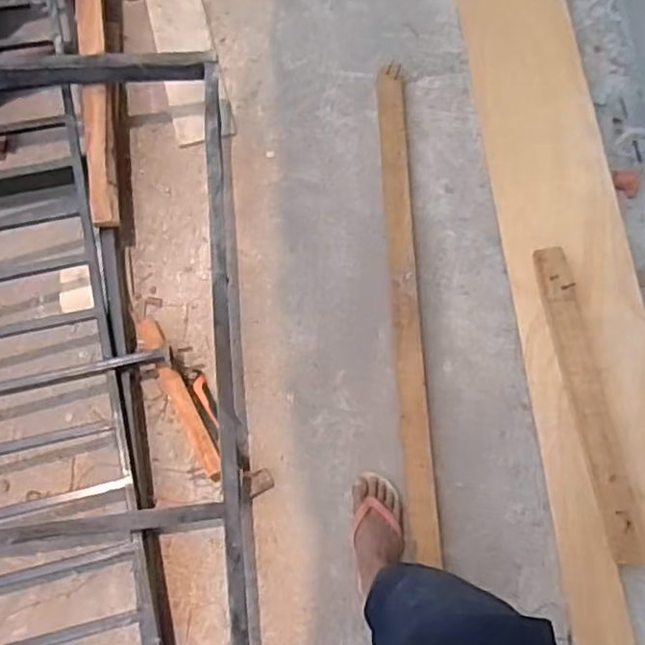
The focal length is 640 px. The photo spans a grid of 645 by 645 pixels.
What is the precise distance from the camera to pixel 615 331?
133.6 centimetres

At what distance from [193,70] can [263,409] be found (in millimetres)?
747

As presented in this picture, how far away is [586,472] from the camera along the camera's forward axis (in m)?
1.255

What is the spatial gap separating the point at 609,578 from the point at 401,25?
4.268 ft

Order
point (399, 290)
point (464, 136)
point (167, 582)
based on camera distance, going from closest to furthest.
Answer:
point (167, 582) < point (399, 290) < point (464, 136)

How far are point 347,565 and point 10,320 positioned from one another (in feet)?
2.923

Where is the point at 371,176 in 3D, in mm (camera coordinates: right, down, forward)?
(111, -337, 1473)

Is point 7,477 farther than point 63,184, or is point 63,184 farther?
point 63,184

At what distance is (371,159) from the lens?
1482mm

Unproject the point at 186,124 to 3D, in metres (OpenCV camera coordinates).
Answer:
(-0.327, -0.473, 1.506)

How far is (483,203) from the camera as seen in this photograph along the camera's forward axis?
1.436 metres

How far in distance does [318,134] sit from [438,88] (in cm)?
30.9

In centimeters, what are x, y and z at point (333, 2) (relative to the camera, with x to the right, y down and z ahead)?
(2.5, -80.6, 160.0)

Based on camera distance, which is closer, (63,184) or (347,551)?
(347,551)

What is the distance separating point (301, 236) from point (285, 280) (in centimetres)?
11.1

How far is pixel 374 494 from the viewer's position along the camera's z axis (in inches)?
49.04

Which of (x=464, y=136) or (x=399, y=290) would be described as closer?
(x=399, y=290)

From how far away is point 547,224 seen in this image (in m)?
1.419

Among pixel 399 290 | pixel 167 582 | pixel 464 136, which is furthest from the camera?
pixel 464 136

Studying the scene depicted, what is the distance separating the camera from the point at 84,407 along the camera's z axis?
132.0cm

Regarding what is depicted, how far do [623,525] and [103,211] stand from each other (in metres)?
1.178

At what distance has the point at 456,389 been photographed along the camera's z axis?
1331 mm

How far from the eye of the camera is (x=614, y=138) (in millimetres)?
1441
